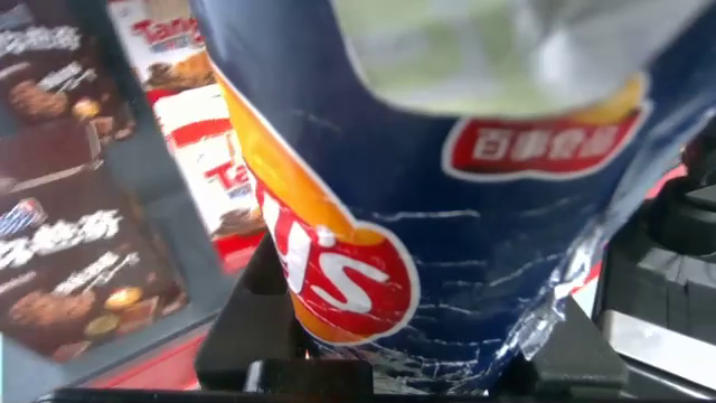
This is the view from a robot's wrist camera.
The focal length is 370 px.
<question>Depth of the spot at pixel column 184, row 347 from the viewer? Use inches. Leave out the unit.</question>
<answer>10</answer>
